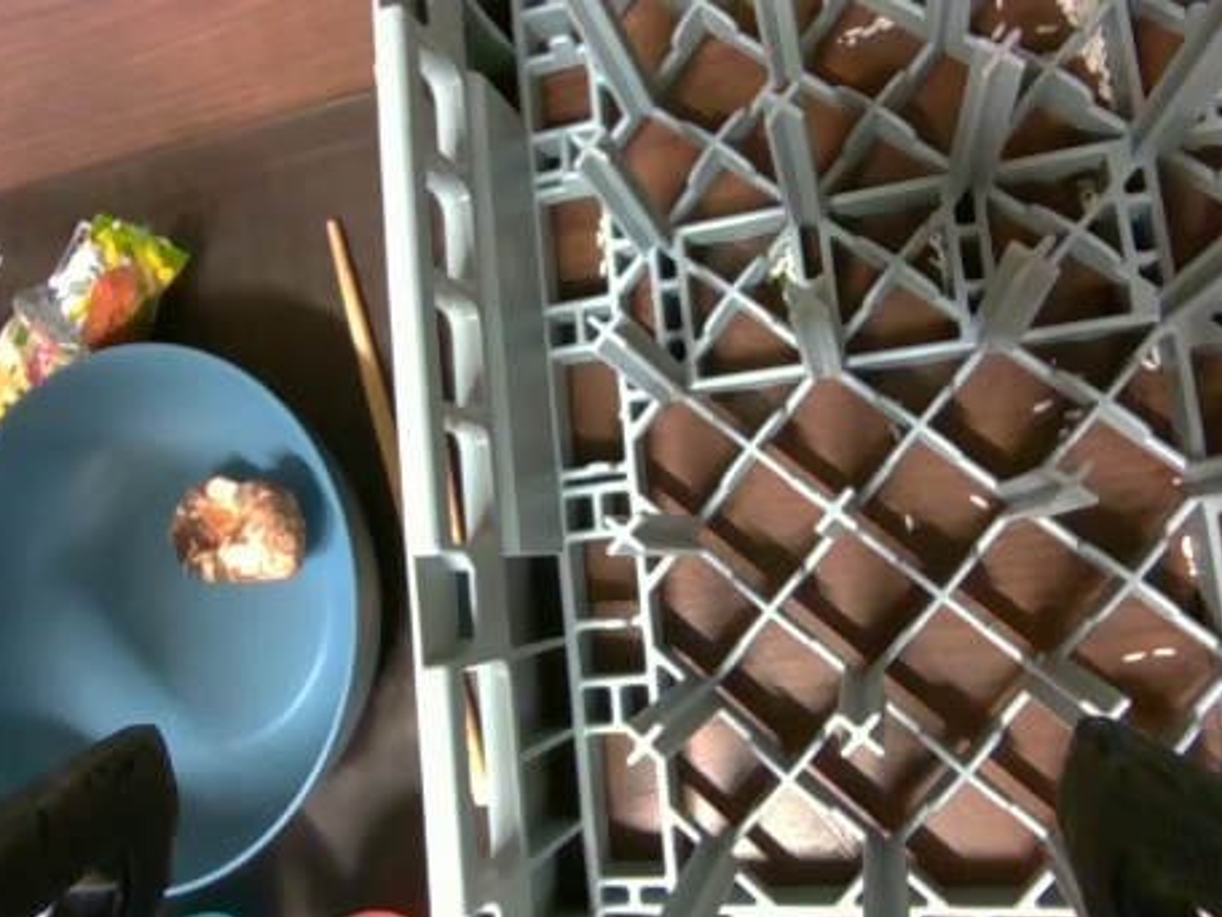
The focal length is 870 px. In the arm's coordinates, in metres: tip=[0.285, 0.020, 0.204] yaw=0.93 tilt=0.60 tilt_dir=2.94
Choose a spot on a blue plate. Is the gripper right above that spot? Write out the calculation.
Blue plate: pixel (87, 644)
Spot straight below the gripper: (796, 647)
Error right in the image ≈ -0.301 m
Error up in the image ≈ -0.008 m
Image right, in the arm's axes = (cos(yaw), sin(yaw)) = (cos(0.93), sin(0.93)) = (0.598, 0.802)
Image up, in the arm's axes = (-sin(yaw), cos(yaw)) = (-0.802, 0.598)
Move = error right × image right + error up × image up = -0.301 × (0.598, 0.802) + (-0.008) × (-0.802, 0.598) = (-0.174, -0.246) m
Target = tip + move = (0.285, 0.020) + (-0.174, -0.246) = (0.111, -0.226) m
Distance to move = √((-0.174)² + (-0.246)²) = 0.301 m
Lined up (within 0.02 m)? 0.301 ≥ 0.02, so no
